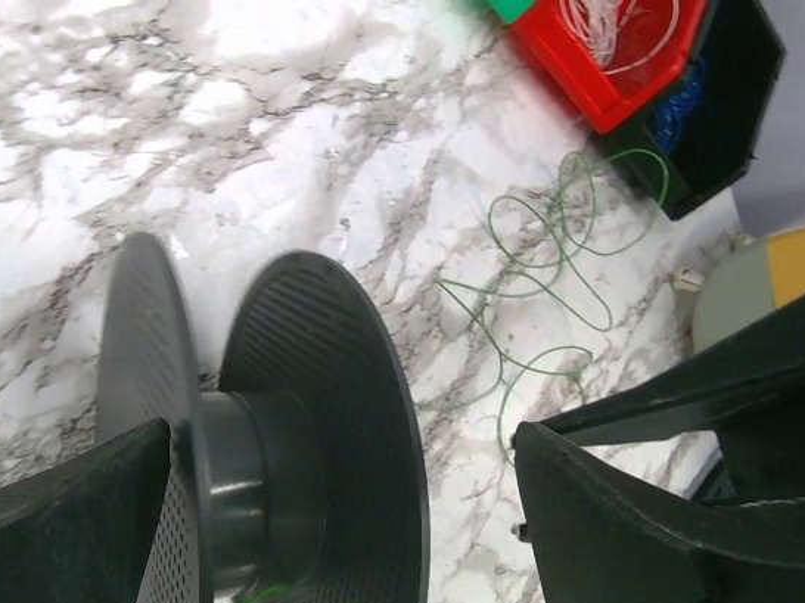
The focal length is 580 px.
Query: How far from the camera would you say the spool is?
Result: 0.197 m
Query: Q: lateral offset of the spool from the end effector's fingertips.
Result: 0.017 m to the left
